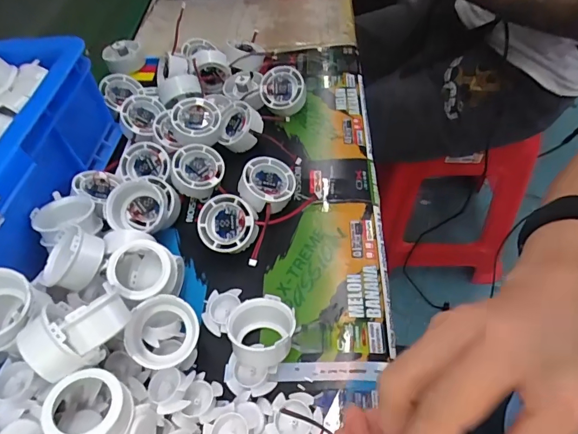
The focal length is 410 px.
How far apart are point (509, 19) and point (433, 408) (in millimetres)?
590

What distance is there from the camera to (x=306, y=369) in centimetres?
33.1

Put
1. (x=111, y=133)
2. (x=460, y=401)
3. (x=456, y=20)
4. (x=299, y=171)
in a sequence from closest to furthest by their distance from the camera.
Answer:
1. (x=460, y=401)
2. (x=299, y=171)
3. (x=111, y=133)
4. (x=456, y=20)

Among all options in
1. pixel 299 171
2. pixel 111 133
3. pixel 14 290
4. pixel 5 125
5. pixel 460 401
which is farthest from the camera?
pixel 111 133

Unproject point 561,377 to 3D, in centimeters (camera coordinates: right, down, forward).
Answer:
(12.3, 7.2, 18.6)

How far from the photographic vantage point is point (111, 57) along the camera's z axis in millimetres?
591

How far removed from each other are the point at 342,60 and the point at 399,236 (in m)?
0.531

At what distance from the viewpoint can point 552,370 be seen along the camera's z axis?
0.187 metres

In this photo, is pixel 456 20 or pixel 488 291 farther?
pixel 488 291

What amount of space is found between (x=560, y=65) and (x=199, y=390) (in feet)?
2.281

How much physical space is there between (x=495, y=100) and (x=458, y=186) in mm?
575

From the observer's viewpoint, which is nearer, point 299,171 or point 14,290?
point 14,290

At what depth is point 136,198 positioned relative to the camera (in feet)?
1.376

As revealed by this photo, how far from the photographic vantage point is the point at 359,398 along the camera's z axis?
0.312m

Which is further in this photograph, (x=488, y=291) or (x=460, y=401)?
(x=488, y=291)

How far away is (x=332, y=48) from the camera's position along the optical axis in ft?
1.918

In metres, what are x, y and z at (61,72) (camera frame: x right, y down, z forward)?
(-0.225, -0.143, 0.408)

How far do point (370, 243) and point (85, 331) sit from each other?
24.9cm

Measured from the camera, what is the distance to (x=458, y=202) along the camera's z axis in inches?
49.95

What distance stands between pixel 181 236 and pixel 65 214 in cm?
11.1

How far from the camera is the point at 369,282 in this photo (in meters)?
0.369

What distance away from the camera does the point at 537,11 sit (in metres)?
0.533

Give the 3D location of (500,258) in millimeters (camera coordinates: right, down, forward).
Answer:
(551, 108, 1073)
